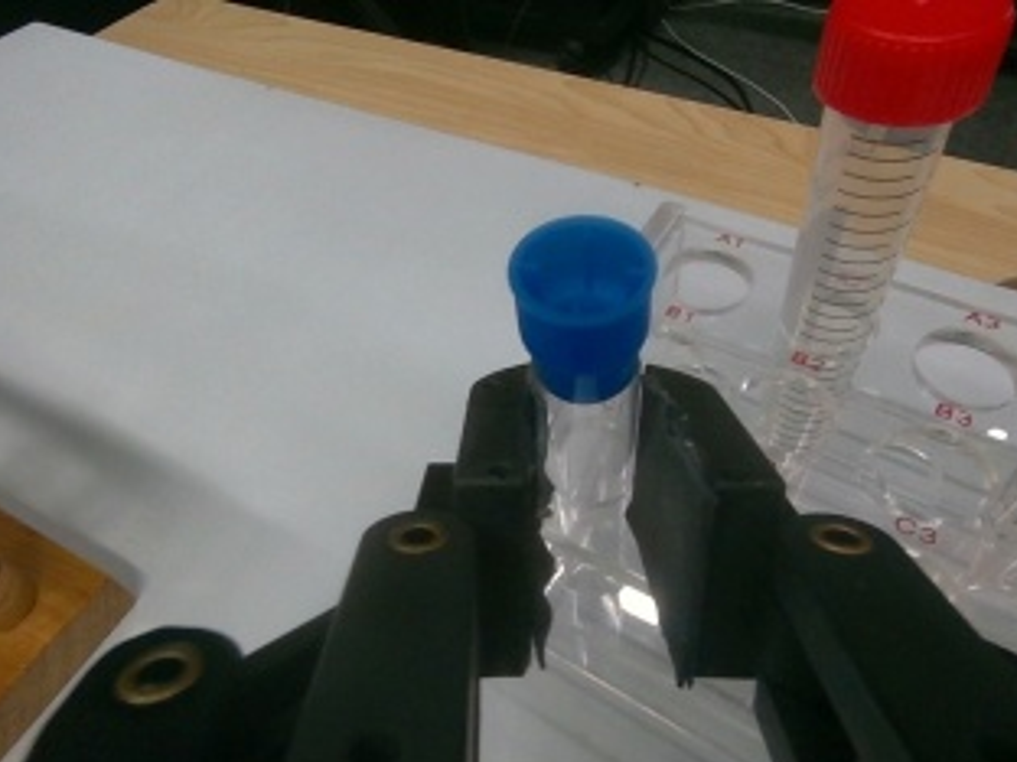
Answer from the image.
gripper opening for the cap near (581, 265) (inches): 0.5
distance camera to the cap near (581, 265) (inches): 2.8
